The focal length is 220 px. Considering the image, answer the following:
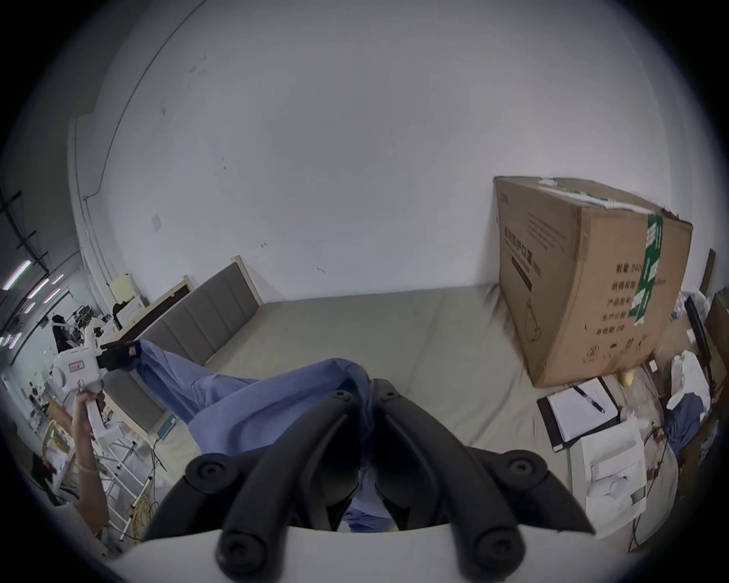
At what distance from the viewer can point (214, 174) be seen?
1016mm

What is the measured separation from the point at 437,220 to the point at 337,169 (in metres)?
0.495

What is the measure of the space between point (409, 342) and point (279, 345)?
60.4cm

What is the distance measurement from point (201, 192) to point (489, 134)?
5.547ft

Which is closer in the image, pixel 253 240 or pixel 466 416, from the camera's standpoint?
pixel 466 416

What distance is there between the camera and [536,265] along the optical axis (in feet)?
1.514

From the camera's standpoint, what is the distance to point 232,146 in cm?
89.5

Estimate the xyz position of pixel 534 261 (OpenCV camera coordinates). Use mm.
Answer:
(467, -84, 470)

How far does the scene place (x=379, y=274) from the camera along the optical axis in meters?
1.093

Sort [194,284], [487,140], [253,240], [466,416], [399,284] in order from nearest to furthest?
[466,416] < [487,140] < [399,284] < [253,240] < [194,284]

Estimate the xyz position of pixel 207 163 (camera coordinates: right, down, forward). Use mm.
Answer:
(-1004, -822, 982)

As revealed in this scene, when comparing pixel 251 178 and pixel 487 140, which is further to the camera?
pixel 251 178

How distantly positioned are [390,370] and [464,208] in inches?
27.94

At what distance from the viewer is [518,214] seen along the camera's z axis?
1.770 ft

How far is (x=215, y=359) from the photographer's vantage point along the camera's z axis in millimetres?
973

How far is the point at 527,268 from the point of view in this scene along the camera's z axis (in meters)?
0.529

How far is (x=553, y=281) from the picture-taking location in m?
0.369

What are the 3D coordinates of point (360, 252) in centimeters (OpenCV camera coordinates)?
(-1.8, -19.8, 105.9)

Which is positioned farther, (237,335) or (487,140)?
(237,335)

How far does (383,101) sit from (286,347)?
3.756 feet

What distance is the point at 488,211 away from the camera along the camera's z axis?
0.782m

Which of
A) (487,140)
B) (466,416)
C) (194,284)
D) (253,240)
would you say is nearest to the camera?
(466,416)

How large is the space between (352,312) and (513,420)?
81.7cm
